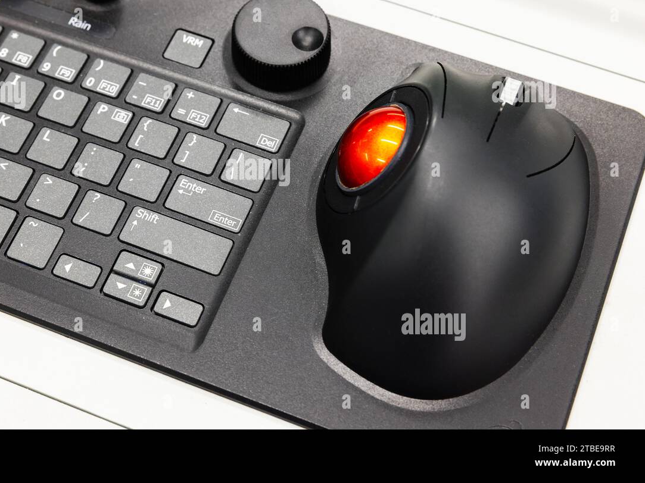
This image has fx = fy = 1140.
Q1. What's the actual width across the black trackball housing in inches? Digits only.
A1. 3.8

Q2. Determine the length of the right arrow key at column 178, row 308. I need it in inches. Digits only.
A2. 0.7

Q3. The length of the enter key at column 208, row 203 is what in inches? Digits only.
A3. 1.3

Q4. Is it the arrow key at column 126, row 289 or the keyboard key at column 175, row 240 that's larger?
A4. keyboard key

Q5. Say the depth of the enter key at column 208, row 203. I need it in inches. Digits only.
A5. 17.9

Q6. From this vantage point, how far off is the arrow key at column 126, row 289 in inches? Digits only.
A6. 17.4

